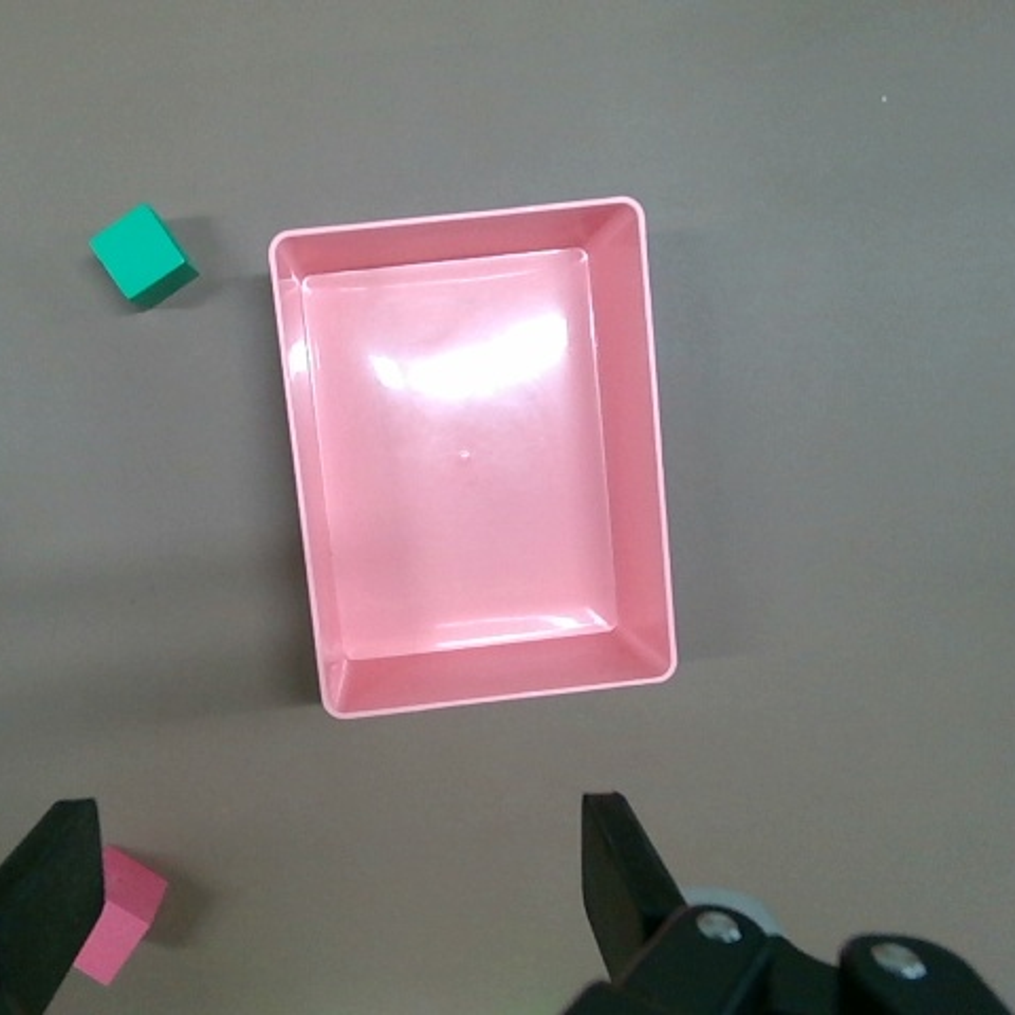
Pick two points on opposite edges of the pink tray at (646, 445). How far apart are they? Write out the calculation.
True size ~ 32.6 cm
Edges: (454, 216), (502, 698)
Apparent size = sqrt((502 - 454)**2 + (698 - 216)**2) = 484 px
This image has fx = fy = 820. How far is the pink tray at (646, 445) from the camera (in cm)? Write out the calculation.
Depth = focal length * true size / apparent size = 820 * 32.6 / 484 = 55.2 cm
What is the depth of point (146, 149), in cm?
59.8
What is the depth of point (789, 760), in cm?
66.3
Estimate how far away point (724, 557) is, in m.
0.643
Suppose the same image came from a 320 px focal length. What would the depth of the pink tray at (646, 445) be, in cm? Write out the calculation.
Depth = focal length * true size / apparent size = 320 * 32.6 / 484 = 21.6 cm
